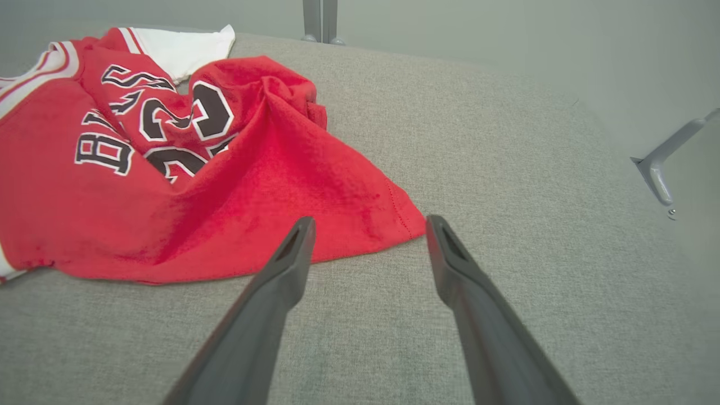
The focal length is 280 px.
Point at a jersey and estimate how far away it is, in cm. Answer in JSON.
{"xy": [197, 197], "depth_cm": 18.6}
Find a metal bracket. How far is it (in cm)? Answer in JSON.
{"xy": [658, 169], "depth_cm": 77.2}
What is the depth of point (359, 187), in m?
0.21
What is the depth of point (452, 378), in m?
0.18
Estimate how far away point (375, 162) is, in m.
0.25
